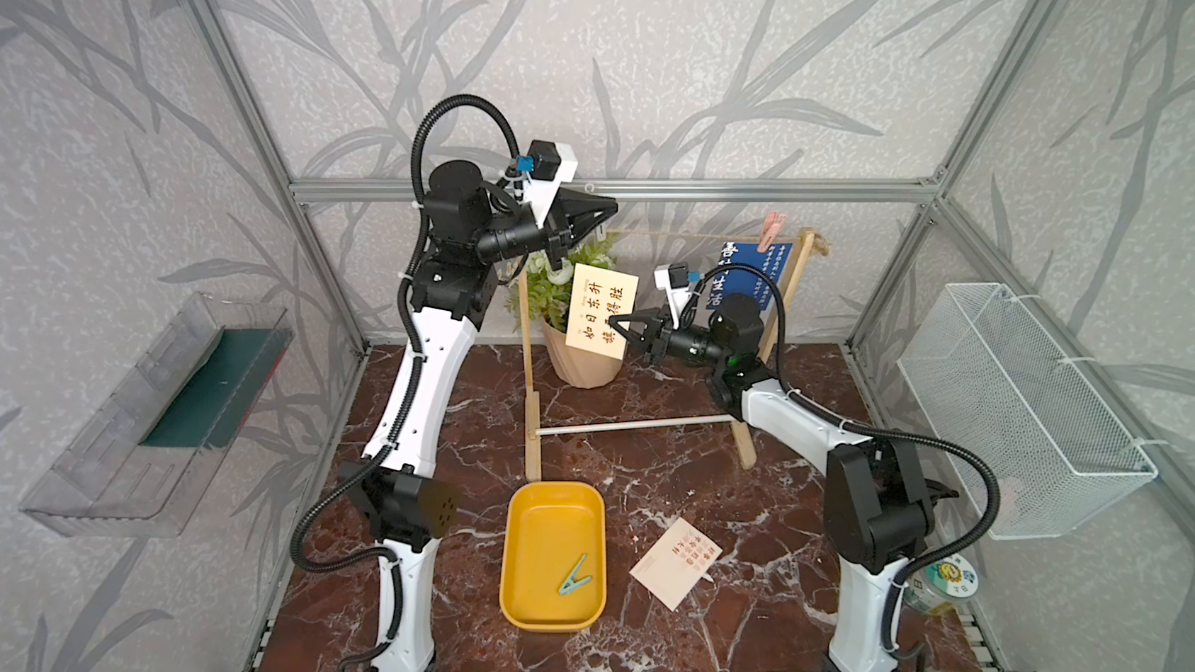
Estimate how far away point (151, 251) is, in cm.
68.5
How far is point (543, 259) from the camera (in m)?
0.921
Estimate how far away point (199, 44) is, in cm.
76.0
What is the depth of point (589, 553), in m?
0.894
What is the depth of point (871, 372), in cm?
122.5
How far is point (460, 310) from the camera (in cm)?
56.7
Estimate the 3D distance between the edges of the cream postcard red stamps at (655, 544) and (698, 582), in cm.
9.3
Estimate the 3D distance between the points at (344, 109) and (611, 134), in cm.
45.0
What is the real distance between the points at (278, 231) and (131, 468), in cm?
50.0
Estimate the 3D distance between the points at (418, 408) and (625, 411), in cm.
61.7
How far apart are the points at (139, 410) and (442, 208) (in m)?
0.490
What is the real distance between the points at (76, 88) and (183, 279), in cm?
24.0
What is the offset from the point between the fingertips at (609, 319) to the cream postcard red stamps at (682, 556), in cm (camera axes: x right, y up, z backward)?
12.9, -39.9, -7.7
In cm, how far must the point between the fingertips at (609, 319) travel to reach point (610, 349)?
5.0
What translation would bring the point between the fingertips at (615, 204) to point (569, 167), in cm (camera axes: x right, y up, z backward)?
-5.5, 0.6, 9.6
